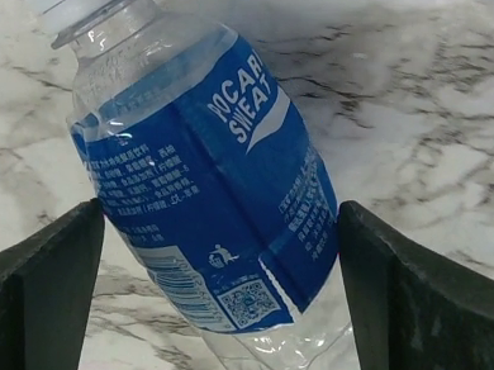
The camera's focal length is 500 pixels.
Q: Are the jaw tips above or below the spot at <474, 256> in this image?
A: above
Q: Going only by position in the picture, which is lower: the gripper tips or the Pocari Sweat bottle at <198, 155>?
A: the gripper tips
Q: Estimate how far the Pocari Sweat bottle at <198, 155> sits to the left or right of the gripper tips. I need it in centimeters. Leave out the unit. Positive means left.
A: 0.4
